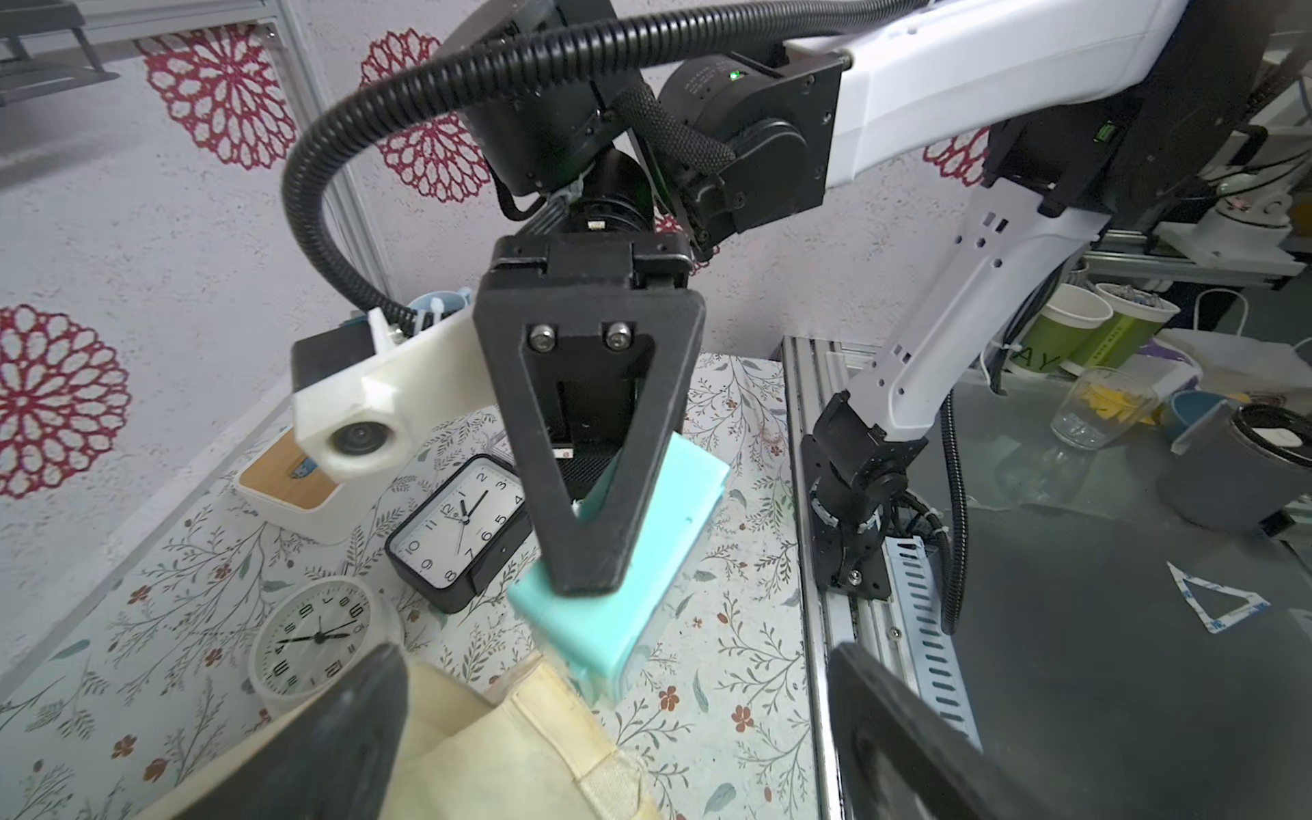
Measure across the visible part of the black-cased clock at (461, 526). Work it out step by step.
Actual size ≈ 11.3 cm
Endpoints: (431, 495), (501, 568)
Size in pixels = √((501 - 431)² + (568 - 495)²) = 101 px
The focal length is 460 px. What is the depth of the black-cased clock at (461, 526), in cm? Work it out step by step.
Distance = focal length × actual size / size in pixels = 460 × 11.3 / 101 = 51.5 cm
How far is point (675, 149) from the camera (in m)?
0.184
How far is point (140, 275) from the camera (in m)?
0.496
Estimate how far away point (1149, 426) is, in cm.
61.1
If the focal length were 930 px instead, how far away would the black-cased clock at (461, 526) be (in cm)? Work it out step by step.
Distance = focal length × actual size / size in pixels = 930 × 11.3 / 101 = 104.0 cm
